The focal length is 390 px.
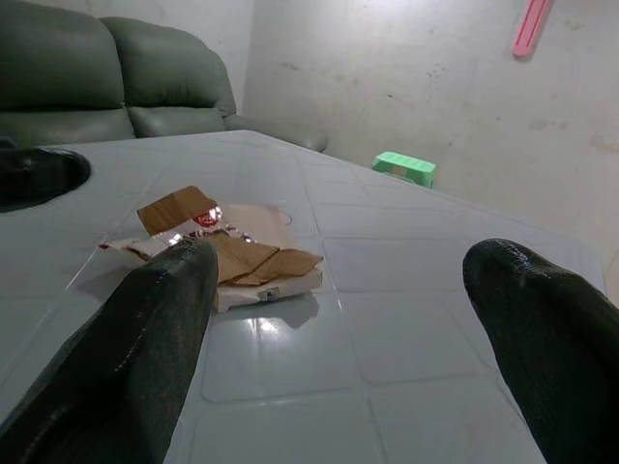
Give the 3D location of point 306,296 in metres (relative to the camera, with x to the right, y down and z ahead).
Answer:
(-0.002, 0.057, 0.340)

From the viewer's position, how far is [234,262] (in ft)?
1.102

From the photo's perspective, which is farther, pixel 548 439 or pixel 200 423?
pixel 200 423

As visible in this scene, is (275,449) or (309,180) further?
(309,180)

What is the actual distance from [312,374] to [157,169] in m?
0.457

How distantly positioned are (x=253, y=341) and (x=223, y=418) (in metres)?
0.067

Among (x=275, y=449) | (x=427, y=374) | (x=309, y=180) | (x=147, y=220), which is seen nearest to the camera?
(x=275, y=449)

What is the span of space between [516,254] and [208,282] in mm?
72

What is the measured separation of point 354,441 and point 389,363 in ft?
0.242

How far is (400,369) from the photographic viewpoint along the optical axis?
27.4 centimetres

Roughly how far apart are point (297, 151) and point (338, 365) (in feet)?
2.160

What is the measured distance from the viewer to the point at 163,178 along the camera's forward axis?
0.563 meters

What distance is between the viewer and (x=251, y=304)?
12.42 inches

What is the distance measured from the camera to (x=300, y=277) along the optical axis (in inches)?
13.01

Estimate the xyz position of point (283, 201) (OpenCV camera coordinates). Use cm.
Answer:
(-3.6, -4.1, 56.0)

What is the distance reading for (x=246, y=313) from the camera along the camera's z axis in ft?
0.995

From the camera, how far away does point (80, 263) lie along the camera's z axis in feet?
1.067

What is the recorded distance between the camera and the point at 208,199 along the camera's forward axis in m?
0.396

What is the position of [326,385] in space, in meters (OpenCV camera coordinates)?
(0.011, 0.098, 0.248)

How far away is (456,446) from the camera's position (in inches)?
8.75

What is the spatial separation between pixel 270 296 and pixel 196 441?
13.4cm

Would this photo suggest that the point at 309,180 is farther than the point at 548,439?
Yes

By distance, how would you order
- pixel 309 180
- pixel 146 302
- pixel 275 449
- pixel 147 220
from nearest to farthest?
pixel 146 302, pixel 275 449, pixel 147 220, pixel 309 180
